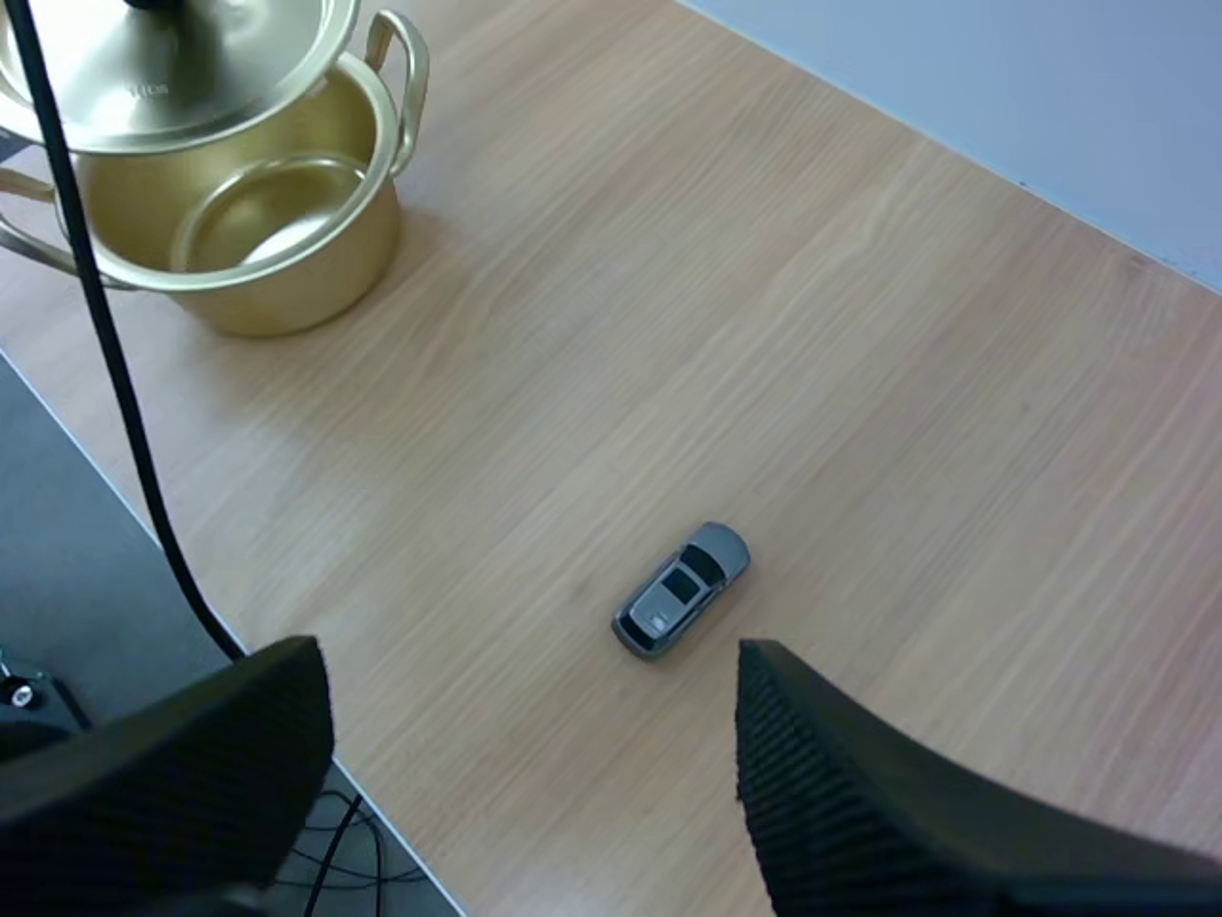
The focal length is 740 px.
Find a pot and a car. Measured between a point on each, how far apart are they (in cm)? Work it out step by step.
Pot: at (264, 228), depth: about 41.9 cm
Car: at (652, 621), depth: about 30.0 cm
Difference in the image plane: about 29.3 cm
Depth difference = 41.9 - 30.0 = 11.9 cm
Distance = sqrt(difference in the image plane^2 + depth difference^2) = sqrt(29.3^2 + 11.9^2) = 31.6 cm
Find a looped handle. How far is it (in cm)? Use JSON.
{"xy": [409, 123], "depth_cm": 36.1}
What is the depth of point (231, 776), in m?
0.09
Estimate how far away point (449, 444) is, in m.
0.36
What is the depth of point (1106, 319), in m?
0.37
